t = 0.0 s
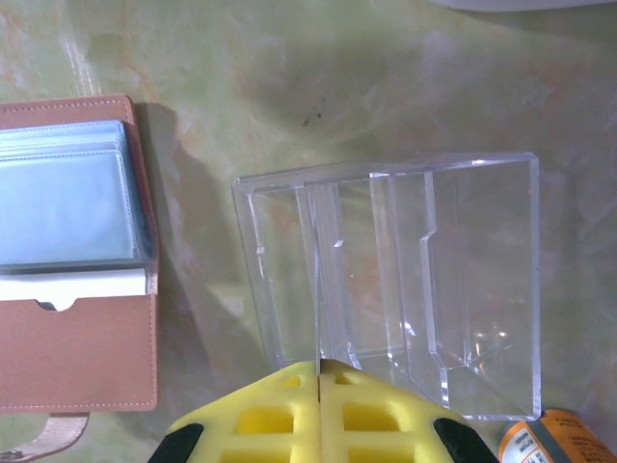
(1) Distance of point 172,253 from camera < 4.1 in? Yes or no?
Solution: No.
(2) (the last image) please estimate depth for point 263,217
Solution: Roughly 7.6 in.
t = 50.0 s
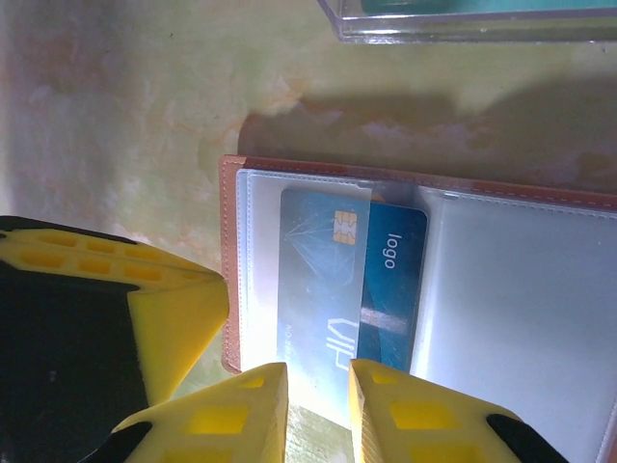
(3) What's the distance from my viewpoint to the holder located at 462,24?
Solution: Roughly 4.1 in.
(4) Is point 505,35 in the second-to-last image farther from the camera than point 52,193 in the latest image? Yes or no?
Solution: No.
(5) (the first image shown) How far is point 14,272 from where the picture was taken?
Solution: Roughly 7.6 in.
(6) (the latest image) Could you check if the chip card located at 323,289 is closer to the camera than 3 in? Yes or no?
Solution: No.
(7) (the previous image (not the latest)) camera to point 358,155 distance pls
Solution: Roughly 7.3 in.
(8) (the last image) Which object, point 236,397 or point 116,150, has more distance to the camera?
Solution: Point 116,150.
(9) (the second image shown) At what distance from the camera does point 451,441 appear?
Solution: Roughly 2.3 in.
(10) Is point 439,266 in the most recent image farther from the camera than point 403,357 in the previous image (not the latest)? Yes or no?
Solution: No.
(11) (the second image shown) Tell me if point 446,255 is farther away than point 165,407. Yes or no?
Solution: Yes.
